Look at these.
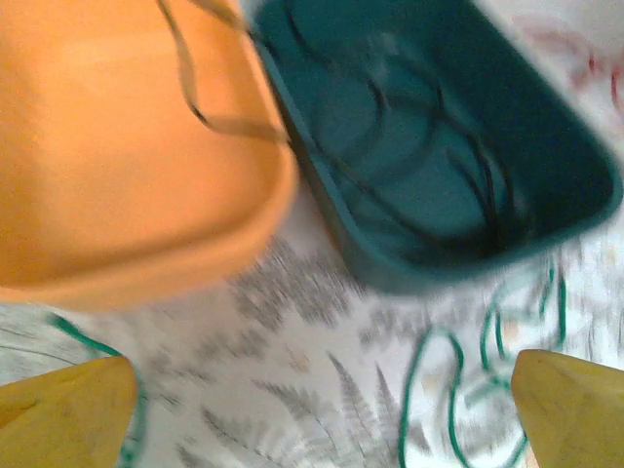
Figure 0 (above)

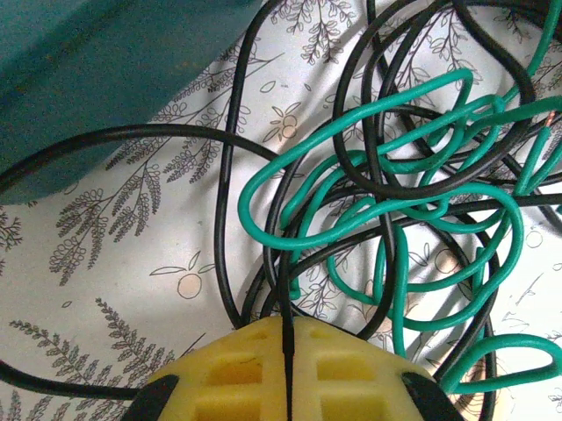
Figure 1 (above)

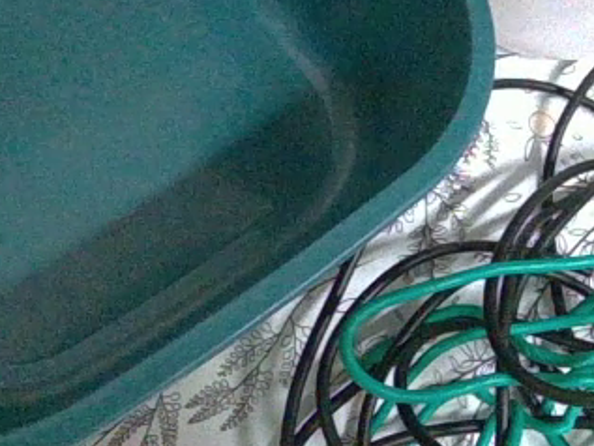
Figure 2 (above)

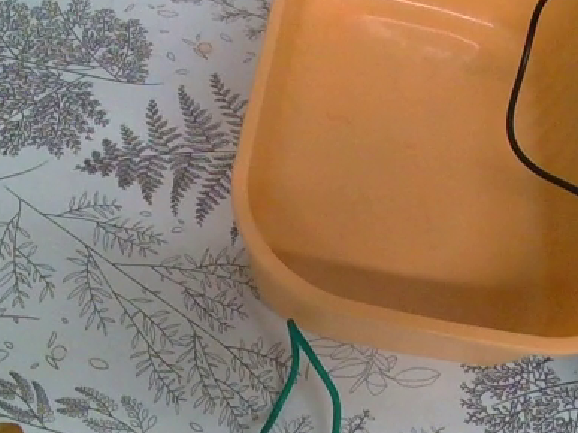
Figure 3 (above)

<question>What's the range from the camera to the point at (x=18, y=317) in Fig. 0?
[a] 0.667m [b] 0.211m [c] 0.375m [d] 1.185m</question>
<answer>[b]</answer>
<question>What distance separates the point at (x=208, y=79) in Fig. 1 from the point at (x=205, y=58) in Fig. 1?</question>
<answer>0.016m</answer>
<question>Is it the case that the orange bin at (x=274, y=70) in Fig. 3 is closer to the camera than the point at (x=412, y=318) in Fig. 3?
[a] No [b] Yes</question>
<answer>[a]</answer>
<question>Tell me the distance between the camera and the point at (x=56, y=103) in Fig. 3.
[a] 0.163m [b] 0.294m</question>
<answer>[b]</answer>
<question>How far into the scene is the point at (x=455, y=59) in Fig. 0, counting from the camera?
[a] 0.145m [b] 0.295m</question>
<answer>[b]</answer>
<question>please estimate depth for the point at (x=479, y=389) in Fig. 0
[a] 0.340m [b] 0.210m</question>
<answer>[b]</answer>
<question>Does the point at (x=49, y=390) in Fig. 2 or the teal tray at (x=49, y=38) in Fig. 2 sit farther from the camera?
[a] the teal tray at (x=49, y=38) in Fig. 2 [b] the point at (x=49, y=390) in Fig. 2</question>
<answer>[a]</answer>
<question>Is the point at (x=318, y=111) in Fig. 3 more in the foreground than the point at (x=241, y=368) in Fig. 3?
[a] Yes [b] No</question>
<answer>[b]</answer>
